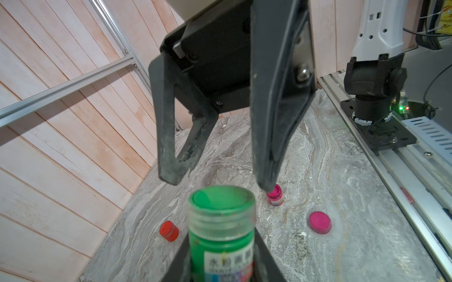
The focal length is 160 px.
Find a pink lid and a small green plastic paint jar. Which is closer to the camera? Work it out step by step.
Pink lid: pixel (319, 219), depth ~ 27.2 cm
Small green plastic paint jar: pixel (228, 256), depth ~ 6.1 cm
Depths: 6.1 < 27.2
Closer: small green plastic paint jar
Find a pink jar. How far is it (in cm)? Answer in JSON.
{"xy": [275, 197], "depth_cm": 31.9}
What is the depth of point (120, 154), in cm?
59.8
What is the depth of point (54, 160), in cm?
43.9
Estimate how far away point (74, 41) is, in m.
0.528
